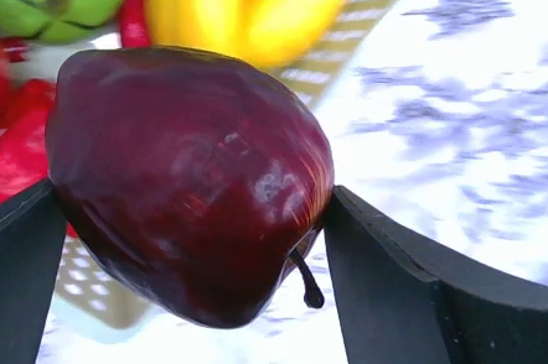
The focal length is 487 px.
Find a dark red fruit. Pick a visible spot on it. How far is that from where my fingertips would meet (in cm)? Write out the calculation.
Where the fingertips would meet: at (191, 197), depth: about 14.9 cm
Dark red fruit: at (185, 130), depth: about 11.1 cm
Ahead = object depth - fingertip depth = 11.1 - 14.9 = -3.8 cm
Right of the fingertips: about 0.0 cm
Down from the fingertips: about -2.0 cm
Straight-line distance = sqrt(ahead^2 + right^2 + down^2) = sqrt((-3.8)^2 + 0.0^2 + (-2.0)^2) = 4.3 cm
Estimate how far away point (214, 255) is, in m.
0.108
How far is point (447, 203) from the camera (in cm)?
36.3
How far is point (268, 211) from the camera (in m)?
0.109
